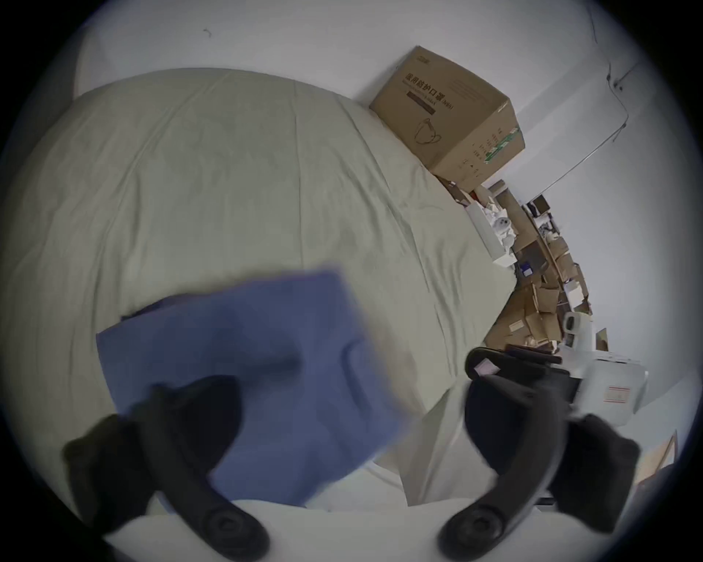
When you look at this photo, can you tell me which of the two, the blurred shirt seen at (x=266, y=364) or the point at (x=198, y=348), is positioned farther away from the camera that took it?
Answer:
The blurred shirt seen at (x=266, y=364).
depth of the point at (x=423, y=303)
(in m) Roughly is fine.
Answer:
0.33 m.
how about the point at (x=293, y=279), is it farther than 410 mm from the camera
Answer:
No.
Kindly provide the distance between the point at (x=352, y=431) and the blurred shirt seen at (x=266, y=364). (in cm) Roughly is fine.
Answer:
11 cm.
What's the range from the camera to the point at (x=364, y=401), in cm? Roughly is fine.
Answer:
19 cm.
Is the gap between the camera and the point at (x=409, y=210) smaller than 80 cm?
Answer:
Yes.
